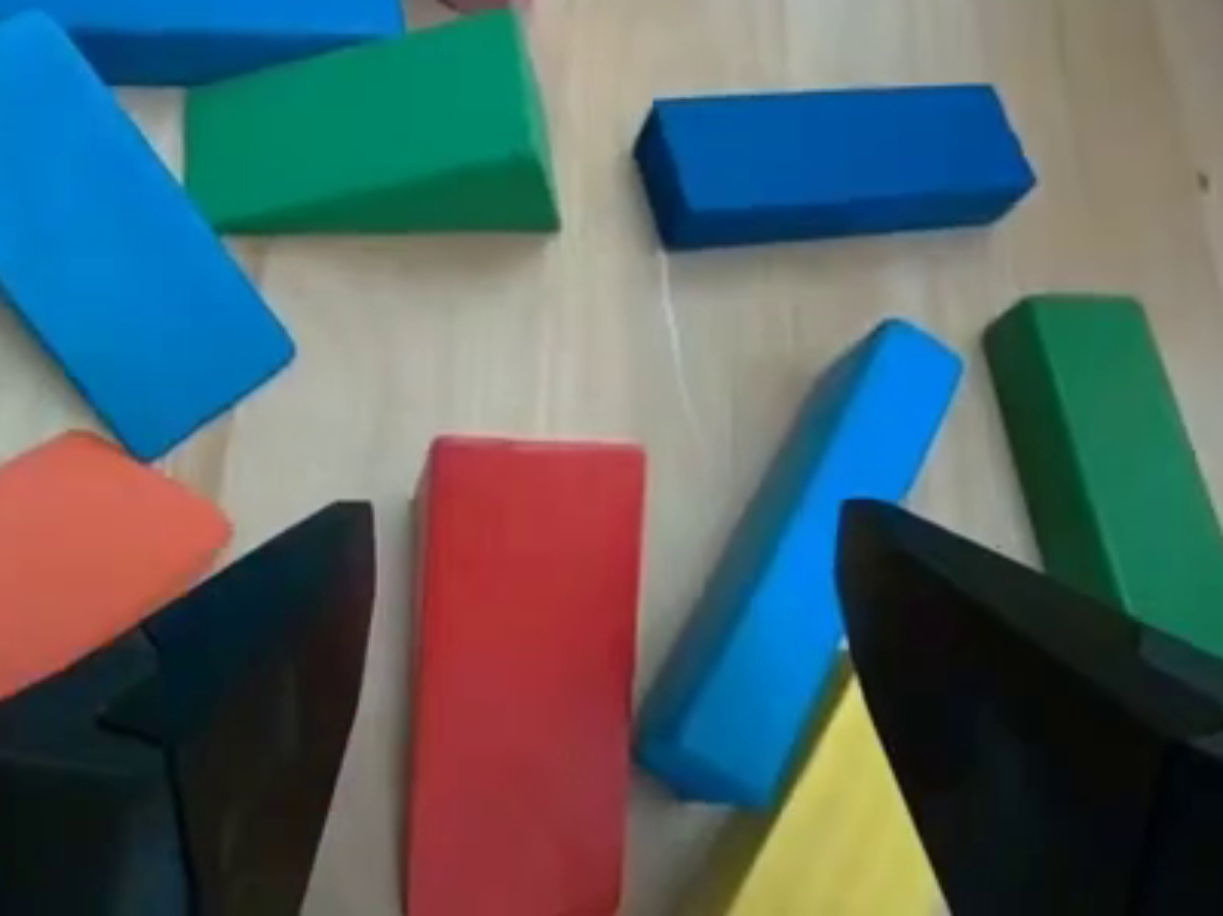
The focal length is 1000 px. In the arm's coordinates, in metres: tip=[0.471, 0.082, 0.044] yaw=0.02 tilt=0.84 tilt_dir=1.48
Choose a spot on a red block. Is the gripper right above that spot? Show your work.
Red block: at (528, 503)
Spot straight below the gripper: (569, 590)
Error right in the image ≈ -0.006 m
Error up in the image ≈ 0.010 m
Image right, in the arm's axes = (cos(yaw), sin(yaw)) = (cos(0.02), sin(0.02)) = (1.000, 0.020)
Image up, in the arm's axes = (-sin(yaw), cos(yaw)) = (-0.020, 1.000)
Move = error right · image right + error up · image up = -0.006 · (1.000, 0.020) + 0.010 · (-0.020, 1.000) = (-0.006, 0.010) m
Goal = tip + move = (0.471, 0.082) + (-0.006, 0.010) = (0.465, 0.092) m
Length of the move = √((-0.006)² + 0.010²) = 0.012 m
Lined up (within 0.02 m)? 0.012 < 0.02, so yes
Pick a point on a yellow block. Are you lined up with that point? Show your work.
Yellow block: at (822, 859)
Spot straight below the gripper: (569, 590)
Error right in the image ≈ 0.034 m
Error up in the image ≈ -0.032 m
Image right, in the arm's axes = (cos(yaw), sin(yaw)) = (cos(0.02), sin(0.02)) = (1.000, 0.020)
Image up, in the arm's axes = (-sin(yaw), cos(yaw)) = (-0.020, 1.000)
Move = error right · image right + error up · image up = 0.034 · (1.000, 0.020) + (-0.032) · (-0.020, 1.000) = (0.035, -0.031) m
Goal = tip + move = (0.471, 0.082) + (0.035, -0.031) = (0.506, 0.051) m
Length of the move = √(0.035² + (-0.031)²) = 0.047 m
Lined up (within 0.02 m)? 0.047 ≥ 0.02, so no
